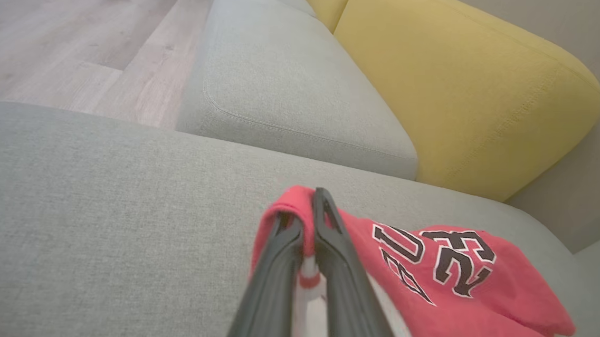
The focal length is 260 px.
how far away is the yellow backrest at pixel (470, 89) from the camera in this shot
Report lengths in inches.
24.0 in.
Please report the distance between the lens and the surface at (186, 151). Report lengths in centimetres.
30.4 cm.
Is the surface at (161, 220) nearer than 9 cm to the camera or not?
No.
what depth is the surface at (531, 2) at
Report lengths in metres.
0.799 m.
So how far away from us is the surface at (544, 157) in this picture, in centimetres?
61.2 cm.
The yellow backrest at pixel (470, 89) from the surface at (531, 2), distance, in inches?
21.0 in.
